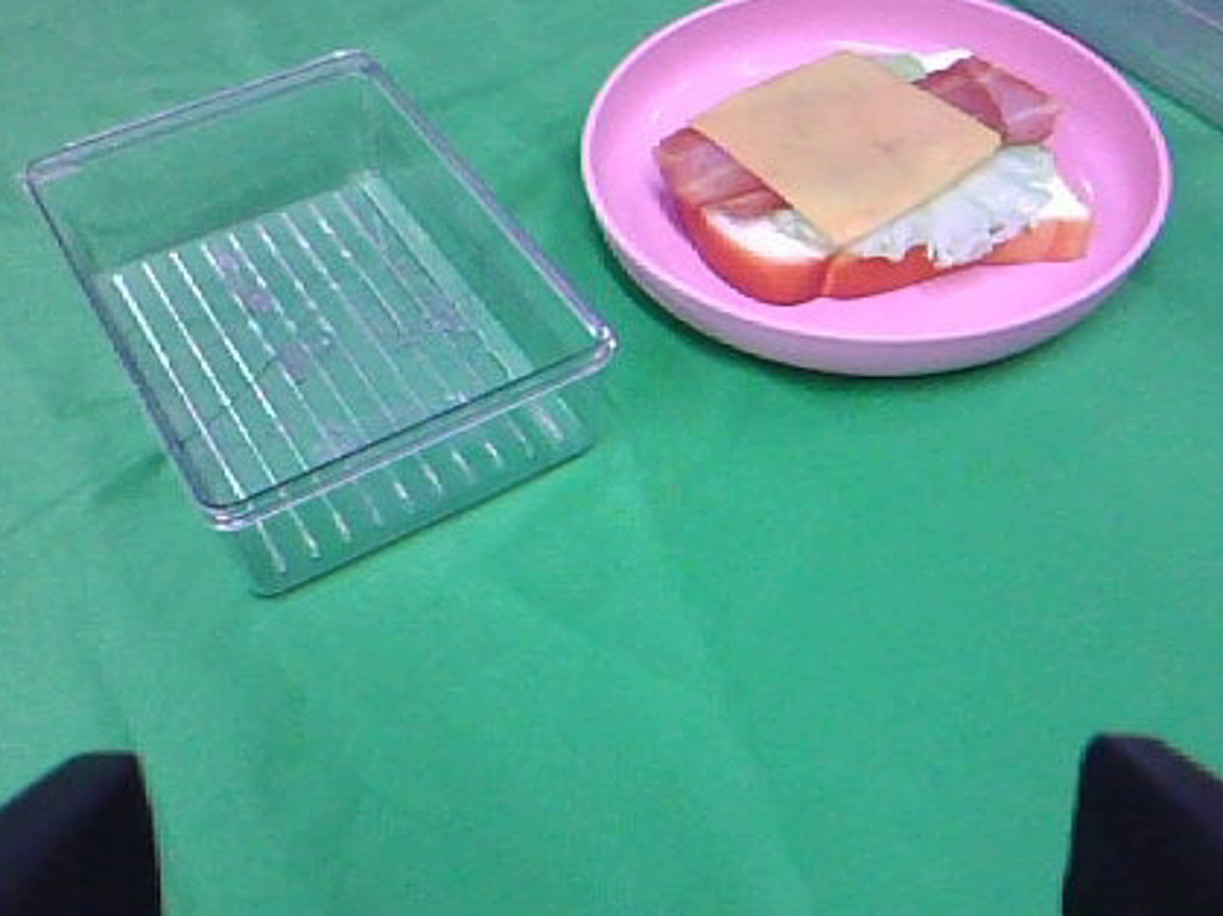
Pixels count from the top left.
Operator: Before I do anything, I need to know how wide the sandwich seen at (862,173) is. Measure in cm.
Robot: About 14.0 cm across.
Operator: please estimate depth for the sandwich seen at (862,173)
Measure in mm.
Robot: Maybe 512 mm.
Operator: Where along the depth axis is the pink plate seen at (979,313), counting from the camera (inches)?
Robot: Maybe 19.8 in.
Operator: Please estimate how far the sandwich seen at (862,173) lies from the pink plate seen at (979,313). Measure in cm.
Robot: That's roughly 6.5 cm.
